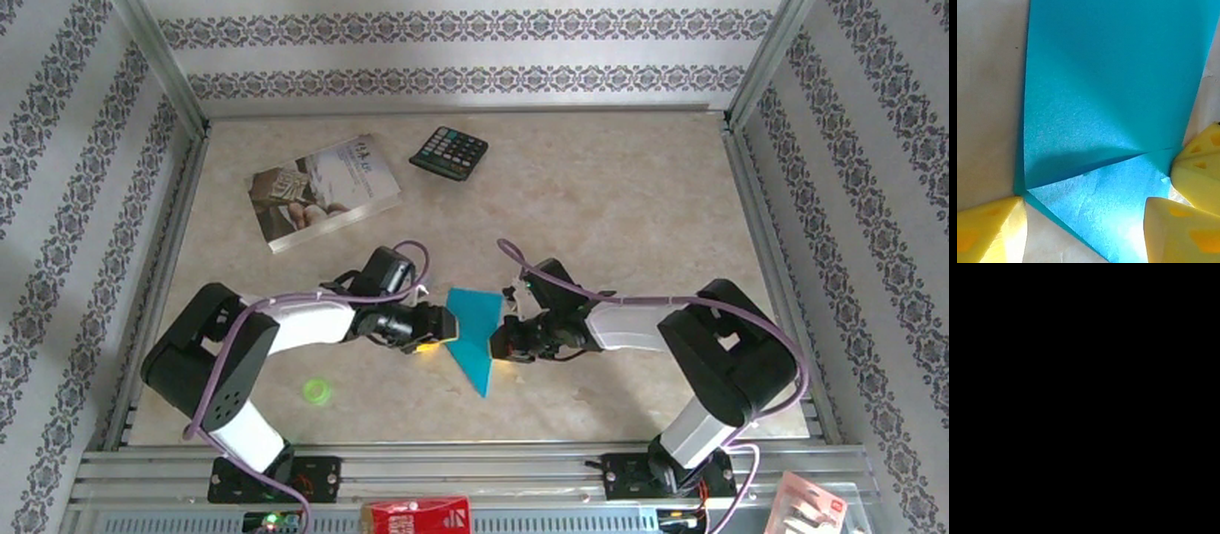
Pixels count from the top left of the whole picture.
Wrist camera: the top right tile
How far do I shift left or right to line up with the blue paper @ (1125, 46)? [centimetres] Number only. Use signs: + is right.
+1.4
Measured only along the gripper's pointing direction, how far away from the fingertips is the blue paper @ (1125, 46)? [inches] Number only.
1.2
